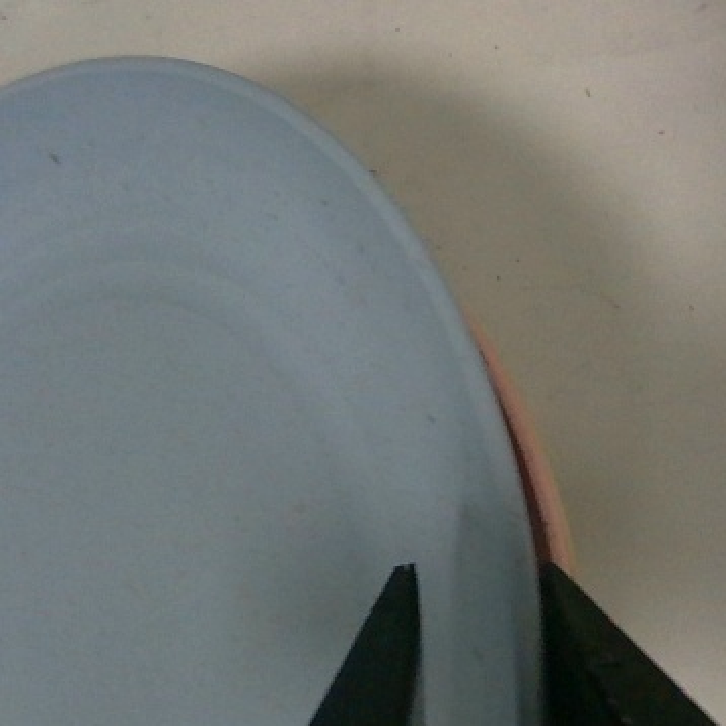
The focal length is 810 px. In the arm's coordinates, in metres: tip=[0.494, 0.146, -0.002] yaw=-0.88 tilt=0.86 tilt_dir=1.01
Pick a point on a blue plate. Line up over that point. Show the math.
Blue plate: at (90, 471)
Spot straight below the gripper: (437, 580)
Error right in the image ≈ -0.080 m
Error up in the image ≈ 0.024 m
Image right, in the arm's axes = (cos(yaw), sin(yaw)) = (cos(-0.88), sin(-0.88)) = (0.637, -0.771)
Image up, in the arm's axes = (-sin(yaw), cos(yaw)) = (0.771, 0.637)
Move = error right × image right + error up × image up = -0.080 × (0.637, -0.771) + 0.024 × (0.771, 0.637) = (-0.032, 0.077) m
Target = tip + move = (0.494, 0.146) + (-0.032, 0.077) = (0.462, 0.223) m
Distance to move = √((-0.032)² + 0.077²) = 0.083 m
Lined up before the move (within 0.02 m)? 0.083 ≥ 0.02, so no
